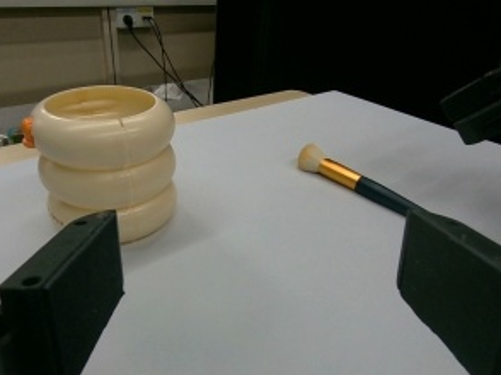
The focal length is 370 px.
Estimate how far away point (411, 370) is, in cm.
20.5
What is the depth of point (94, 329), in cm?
8.3
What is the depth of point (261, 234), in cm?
30.5
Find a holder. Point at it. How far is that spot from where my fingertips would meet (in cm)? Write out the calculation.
Where the fingertips would meet: pixel (265, 225), depth ≈ 11.2 cm
Holder: pixel (104, 157), depth ≈ 23.5 cm
Forward = object depth - fingertip depth = 23.5 - 11.2 = 12.3 cm
Right of the fingertips ≈ -9.0 cm
Down from the fingertips ≈ -3.6 cm
Straight-line distance = sqrt(forward^2 + right^2 + down^2) = sqrt(12.3^2 + (-9.0)^2 + (-3.6)^2) = 15.7 cm
